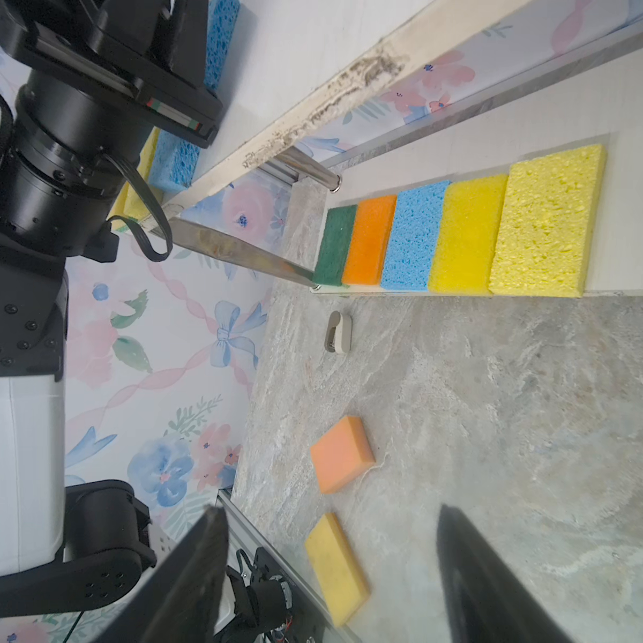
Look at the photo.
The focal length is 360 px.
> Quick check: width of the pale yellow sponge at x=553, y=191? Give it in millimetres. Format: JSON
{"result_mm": 77}
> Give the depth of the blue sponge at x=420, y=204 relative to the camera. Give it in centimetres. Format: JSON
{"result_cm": 43.8}
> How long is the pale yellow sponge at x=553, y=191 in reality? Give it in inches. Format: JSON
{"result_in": 4.9}
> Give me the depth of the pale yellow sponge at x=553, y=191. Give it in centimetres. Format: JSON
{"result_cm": 32.2}
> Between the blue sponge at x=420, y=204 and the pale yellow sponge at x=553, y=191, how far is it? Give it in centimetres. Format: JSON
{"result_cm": 14.9}
